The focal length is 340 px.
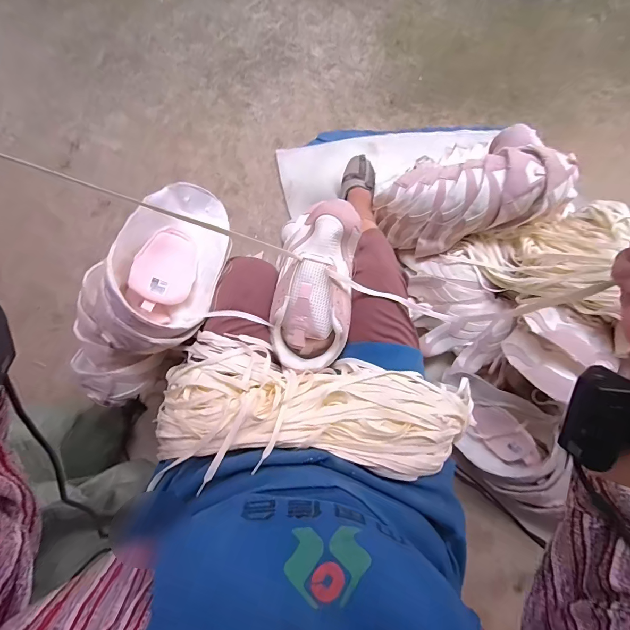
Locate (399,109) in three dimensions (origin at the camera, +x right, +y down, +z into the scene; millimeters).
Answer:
(265, -651, 1072)

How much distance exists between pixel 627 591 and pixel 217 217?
0.602 metres

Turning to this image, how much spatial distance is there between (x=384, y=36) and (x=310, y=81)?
1.088 feet

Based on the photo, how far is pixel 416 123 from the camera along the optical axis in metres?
1.055

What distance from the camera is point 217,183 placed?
0.965 meters

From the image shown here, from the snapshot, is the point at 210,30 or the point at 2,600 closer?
the point at 2,600

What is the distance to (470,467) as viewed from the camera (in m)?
0.719

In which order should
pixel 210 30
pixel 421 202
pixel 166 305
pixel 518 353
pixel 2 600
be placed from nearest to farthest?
pixel 2 600 < pixel 166 305 < pixel 518 353 < pixel 421 202 < pixel 210 30

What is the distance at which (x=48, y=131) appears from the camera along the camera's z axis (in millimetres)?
1053

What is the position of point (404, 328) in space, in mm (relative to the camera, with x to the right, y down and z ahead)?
(127, 19, 486)

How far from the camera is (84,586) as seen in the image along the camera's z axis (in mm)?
249

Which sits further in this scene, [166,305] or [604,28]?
[604,28]

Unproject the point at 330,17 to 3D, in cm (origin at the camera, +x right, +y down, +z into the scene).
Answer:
(5.5, -104.3, 117.8)

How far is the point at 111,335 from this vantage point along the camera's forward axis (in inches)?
18.15

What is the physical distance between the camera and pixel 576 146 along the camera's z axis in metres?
1.068

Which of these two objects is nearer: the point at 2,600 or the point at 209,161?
the point at 2,600

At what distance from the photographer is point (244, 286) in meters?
0.491

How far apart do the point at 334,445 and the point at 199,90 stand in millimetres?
1181

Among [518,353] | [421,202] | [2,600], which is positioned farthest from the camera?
[421,202]

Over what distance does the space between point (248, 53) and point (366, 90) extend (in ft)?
1.380

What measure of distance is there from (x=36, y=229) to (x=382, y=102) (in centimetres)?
106.4

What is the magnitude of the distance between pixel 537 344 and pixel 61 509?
826mm

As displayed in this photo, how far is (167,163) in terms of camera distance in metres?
1.035
